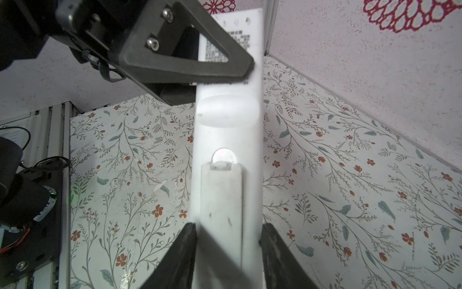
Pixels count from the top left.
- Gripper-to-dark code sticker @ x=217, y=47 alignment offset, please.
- 0.3 in left / 3.6 in up
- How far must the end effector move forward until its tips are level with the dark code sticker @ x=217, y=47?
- 2.6 in
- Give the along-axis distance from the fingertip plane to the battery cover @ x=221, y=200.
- 0.3 in
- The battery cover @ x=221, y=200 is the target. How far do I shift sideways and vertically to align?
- 0.1 in left / 0.7 in up
